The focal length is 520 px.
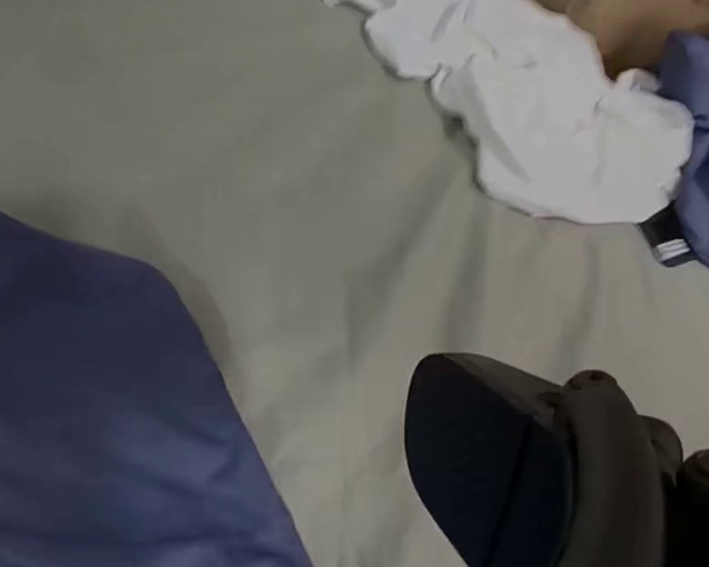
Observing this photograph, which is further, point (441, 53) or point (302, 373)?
point (441, 53)

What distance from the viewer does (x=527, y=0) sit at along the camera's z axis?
32.3 cm

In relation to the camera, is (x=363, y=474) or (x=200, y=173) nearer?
(x=363, y=474)

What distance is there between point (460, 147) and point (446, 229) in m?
0.062

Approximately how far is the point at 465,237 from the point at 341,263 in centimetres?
7.0

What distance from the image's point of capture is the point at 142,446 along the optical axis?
178 millimetres

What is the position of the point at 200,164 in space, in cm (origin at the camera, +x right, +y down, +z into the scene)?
(-7.6, -5.8, 24.3)

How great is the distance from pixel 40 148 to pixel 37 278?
0.085 m

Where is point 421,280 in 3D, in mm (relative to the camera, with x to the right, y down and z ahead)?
(31, -1, 248)

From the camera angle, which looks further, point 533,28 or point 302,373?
point 533,28

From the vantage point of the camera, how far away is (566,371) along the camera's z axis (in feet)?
0.807

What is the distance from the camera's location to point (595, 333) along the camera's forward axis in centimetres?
26.2

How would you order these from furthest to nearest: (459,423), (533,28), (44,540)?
1. (533,28)
2. (44,540)
3. (459,423)

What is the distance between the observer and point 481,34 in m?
0.301

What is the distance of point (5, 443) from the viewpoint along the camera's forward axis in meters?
0.159

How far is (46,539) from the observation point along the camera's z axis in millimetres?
151

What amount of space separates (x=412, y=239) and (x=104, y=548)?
18.8 cm

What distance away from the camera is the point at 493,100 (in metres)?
0.278

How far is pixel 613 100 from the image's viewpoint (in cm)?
30.1

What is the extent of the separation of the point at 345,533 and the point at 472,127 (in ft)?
0.690

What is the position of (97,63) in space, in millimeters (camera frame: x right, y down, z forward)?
(-149, -127, 256)

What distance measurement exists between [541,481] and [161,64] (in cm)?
28.7

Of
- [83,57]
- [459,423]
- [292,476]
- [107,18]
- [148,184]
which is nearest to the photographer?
[459,423]
